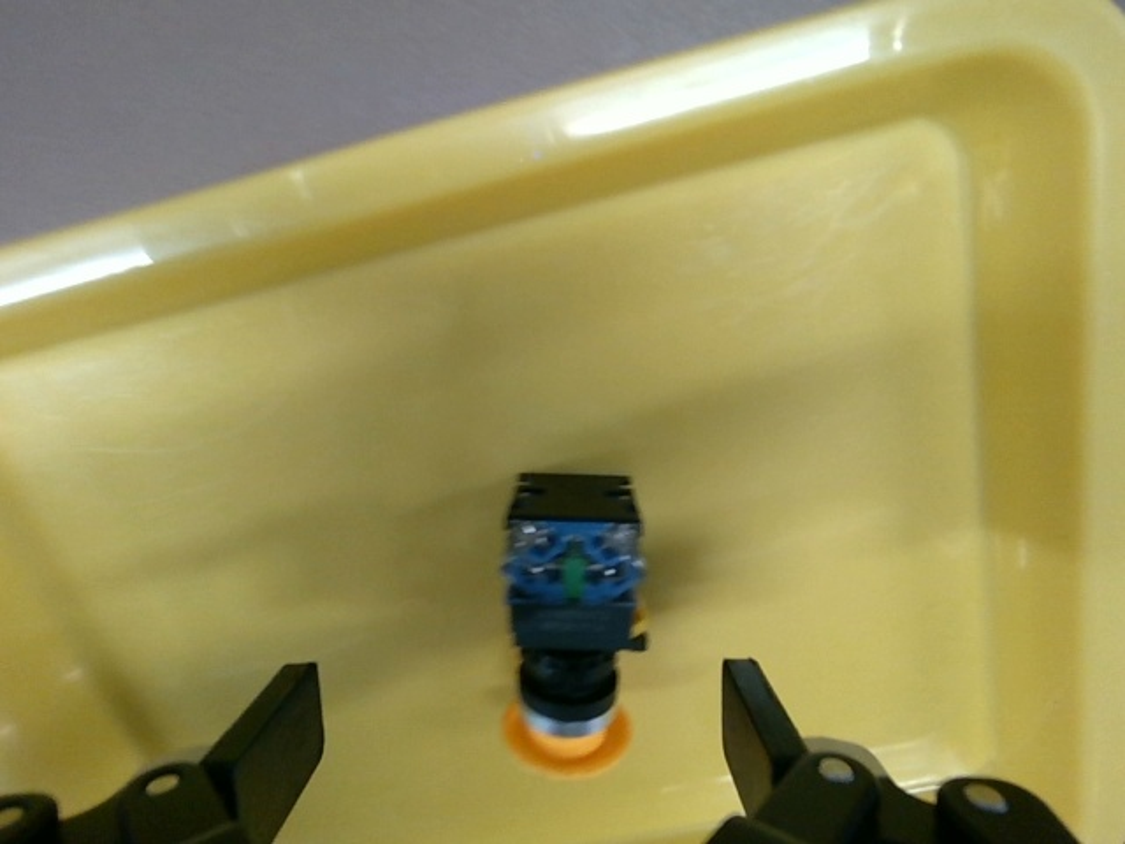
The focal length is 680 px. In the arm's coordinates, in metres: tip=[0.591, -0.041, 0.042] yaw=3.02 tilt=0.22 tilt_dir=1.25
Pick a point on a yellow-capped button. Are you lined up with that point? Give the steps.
Yellow-capped button: pixel (572, 618)
Going straight down, the gripper lands at: (527, 629)
Offset right in the picture ~ 0.012 m
Offset up in the picture ~ 0.004 m
Picture right, in the arm's axes = (cos(yaw), sin(yaw)) = (cos(3.02), sin(3.02)) = (-0.993, 0.121)
Picture up, in the arm's axes = (-sin(yaw), cos(yaw)) = (-0.121, -0.993)
Move = offset right * picture right + offset up * picture up = 0.012 * (-0.993, 0.121) + 0.004 * (-0.121, -0.993) = (-0.012, -0.003) m
New position = tip + move = (0.591, -0.041) + (-0.012, -0.003) = (0.579, -0.044) m
Distance to move = sqrt((-0.012)**2 + (-0.003)**2) = 0.012 m
Lined up (within 0.02 m)? 0.012 < 0.02, so yes
